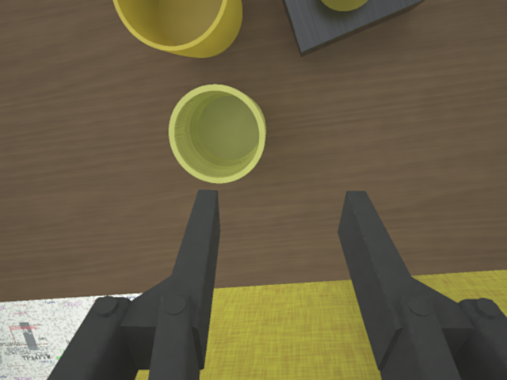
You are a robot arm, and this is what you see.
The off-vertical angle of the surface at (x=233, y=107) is 90 deg.
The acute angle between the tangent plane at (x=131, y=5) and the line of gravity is 1 deg.
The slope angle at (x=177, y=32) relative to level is 0 deg.
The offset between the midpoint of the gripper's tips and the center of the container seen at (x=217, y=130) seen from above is 4.0cm.
